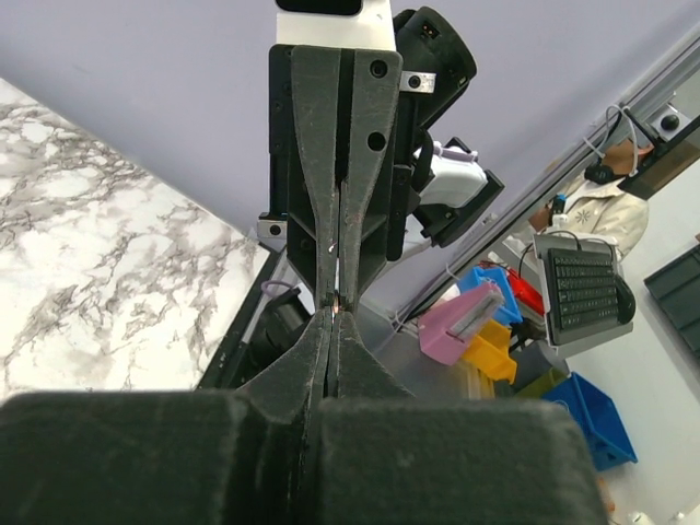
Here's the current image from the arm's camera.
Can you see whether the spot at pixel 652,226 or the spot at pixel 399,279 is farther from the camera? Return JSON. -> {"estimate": "spot at pixel 652,226"}
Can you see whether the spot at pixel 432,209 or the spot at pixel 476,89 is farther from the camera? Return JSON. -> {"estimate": "spot at pixel 476,89"}
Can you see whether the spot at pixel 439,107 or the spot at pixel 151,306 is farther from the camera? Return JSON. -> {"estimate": "spot at pixel 151,306"}
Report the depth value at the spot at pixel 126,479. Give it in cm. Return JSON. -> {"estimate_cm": 3.0}
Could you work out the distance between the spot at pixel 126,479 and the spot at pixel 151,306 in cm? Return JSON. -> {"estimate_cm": 65.7}
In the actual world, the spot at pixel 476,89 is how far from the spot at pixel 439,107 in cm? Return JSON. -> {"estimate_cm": 46.2}
